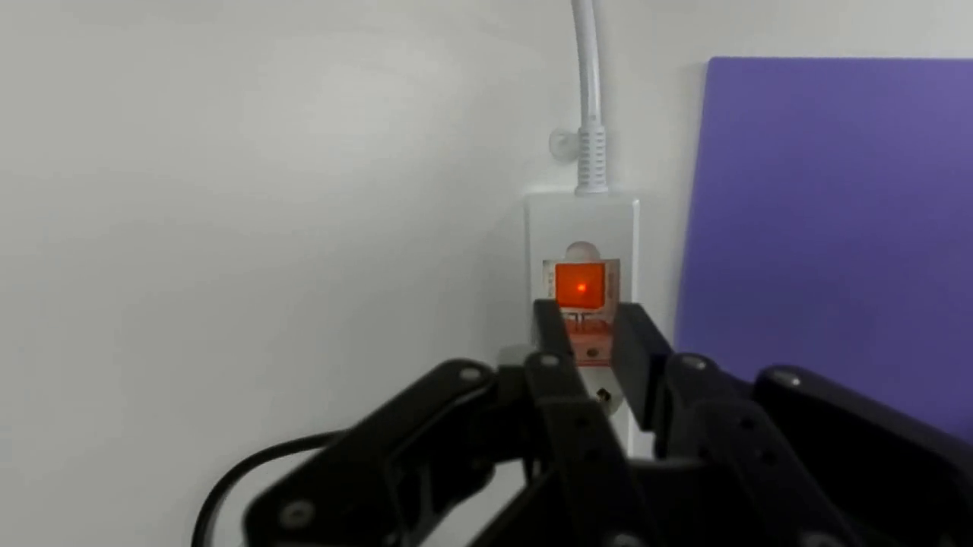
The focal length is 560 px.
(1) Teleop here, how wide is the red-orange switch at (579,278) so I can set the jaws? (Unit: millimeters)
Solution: approx. 21 millimeters
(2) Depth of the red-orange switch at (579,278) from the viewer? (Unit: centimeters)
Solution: approx. 23.8 centimeters
